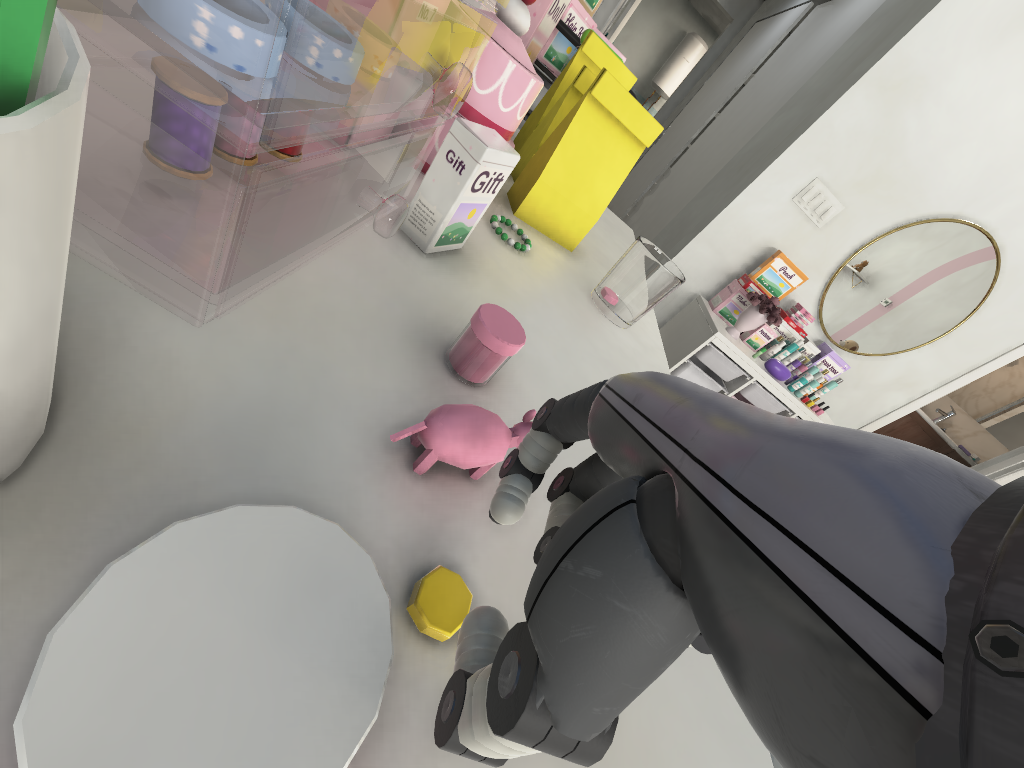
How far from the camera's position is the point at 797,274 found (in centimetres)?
200.1

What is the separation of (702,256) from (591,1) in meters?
1.45

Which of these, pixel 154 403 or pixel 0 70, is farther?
pixel 154 403

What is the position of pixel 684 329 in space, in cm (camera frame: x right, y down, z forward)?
(90.0, -28.4, 215.2)

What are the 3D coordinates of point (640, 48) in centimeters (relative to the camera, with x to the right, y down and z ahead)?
(201.5, -526.2, 647.0)

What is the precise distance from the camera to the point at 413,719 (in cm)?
14.6

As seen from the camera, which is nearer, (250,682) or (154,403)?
(250,682)

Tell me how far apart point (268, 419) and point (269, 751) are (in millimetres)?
126

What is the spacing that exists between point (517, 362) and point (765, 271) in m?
2.15

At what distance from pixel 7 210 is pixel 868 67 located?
2.50 m

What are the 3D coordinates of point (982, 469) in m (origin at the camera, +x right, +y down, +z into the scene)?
(3.063, 0.557, 2.685)

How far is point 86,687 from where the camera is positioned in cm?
7.7

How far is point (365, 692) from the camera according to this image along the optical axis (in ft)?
0.33

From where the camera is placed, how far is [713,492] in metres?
0.06

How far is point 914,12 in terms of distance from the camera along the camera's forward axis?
159.3cm

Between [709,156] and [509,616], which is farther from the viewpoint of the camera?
[709,156]

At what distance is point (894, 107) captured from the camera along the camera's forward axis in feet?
5.50

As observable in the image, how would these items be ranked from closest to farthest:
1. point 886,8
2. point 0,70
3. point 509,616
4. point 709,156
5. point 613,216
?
1. point 0,70
2. point 509,616
3. point 613,216
4. point 886,8
5. point 709,156

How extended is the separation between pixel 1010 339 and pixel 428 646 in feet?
10.74

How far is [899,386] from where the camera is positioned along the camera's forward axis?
2369 millimetres

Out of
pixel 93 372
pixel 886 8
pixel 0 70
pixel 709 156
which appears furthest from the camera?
pixel 709 156

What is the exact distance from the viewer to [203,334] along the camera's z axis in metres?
0.19

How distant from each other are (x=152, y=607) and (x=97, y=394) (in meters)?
0.10
